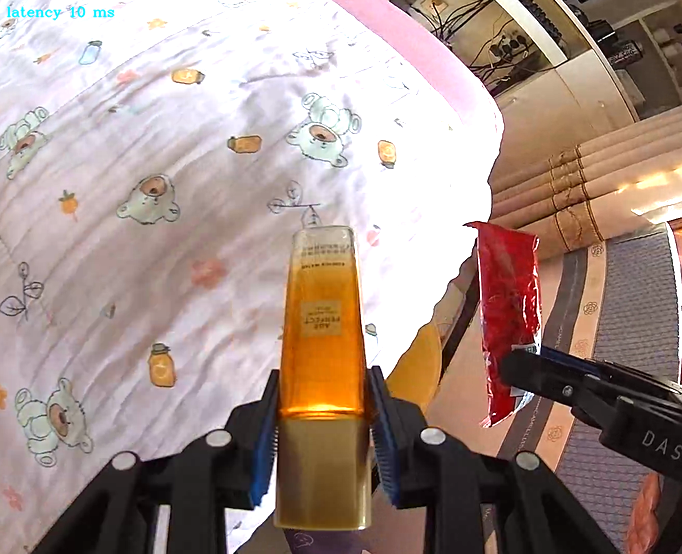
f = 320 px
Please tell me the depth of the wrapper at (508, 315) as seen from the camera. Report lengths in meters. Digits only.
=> 0.14
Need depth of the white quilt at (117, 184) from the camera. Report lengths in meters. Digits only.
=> 0.15
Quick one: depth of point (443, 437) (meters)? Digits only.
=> 0.07
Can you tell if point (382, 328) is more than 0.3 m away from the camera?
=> Nope
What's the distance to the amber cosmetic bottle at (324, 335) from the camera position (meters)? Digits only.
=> 0.11
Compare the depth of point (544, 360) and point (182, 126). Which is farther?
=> point (182, 126)
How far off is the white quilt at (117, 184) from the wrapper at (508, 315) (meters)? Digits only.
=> 0.23
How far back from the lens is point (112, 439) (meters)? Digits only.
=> 0.12
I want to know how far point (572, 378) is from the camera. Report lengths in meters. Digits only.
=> 0.11
